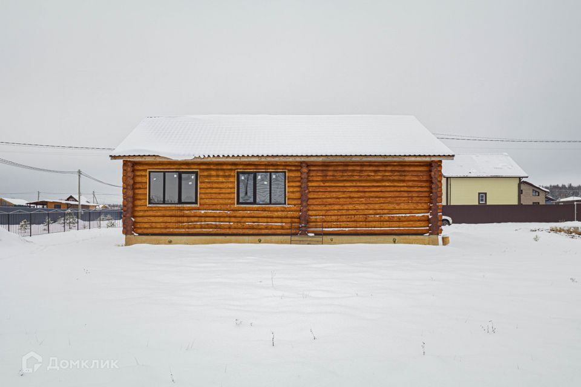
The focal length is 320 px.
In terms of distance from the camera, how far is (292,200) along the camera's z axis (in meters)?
11.6

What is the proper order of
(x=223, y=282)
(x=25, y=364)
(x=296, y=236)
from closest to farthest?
(x=25, y=364) < (x=223, y=282) < (x=296, y=236)

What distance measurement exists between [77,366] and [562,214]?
3245cm

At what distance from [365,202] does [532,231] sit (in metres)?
12.1

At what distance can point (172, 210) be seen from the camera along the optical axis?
11477 millimetres

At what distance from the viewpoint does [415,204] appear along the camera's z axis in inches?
460

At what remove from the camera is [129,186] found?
1126cm

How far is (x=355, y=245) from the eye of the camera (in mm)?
11156

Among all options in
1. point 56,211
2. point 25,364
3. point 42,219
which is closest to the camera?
point 25,364

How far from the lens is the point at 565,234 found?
50.9ft

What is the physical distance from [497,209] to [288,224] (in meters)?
20.9

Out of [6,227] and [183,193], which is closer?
[183,193]

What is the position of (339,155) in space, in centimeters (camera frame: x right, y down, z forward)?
(170, -132, 1091)

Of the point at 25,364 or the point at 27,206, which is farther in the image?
the point at 27,206

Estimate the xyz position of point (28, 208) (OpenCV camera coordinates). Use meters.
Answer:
(-31.35, 1.78, 38.00)

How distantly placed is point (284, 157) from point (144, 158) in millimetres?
4793

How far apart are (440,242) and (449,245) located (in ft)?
1.07

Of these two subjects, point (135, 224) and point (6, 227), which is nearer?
point (135, 224)

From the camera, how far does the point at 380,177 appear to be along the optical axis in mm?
11656

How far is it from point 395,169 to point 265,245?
216 inches

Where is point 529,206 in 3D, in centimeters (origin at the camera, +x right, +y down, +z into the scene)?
(1885, 102, 2498)

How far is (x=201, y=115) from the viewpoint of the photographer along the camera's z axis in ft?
48.2

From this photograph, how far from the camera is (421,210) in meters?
11.7
